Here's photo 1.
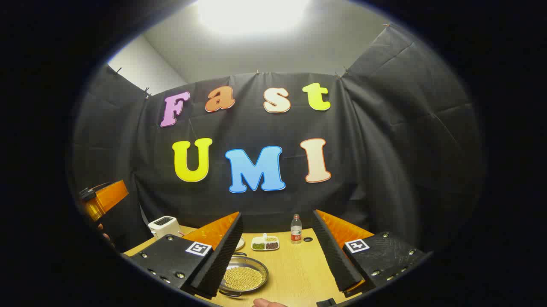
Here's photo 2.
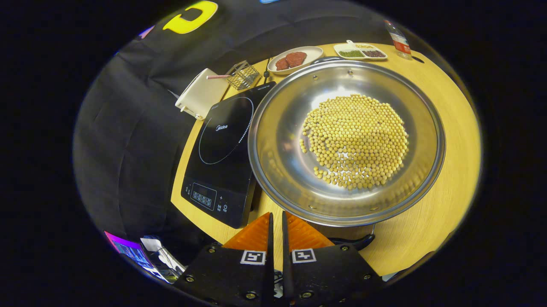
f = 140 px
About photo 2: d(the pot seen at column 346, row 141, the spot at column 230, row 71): 0.451 m
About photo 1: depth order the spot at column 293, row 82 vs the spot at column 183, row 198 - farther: the spot at column 293, row 82
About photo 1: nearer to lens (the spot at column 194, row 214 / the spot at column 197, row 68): the spot at column 194, row 214
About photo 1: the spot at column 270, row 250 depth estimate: 0.583 m
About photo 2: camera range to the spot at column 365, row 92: 0.178 m
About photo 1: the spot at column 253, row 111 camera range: 0.839 m
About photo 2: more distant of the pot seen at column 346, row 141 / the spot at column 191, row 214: the spot at column 191, row 214
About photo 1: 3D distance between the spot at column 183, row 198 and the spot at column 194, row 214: 0.143 m
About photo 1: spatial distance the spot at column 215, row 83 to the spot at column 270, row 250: 1.326 m
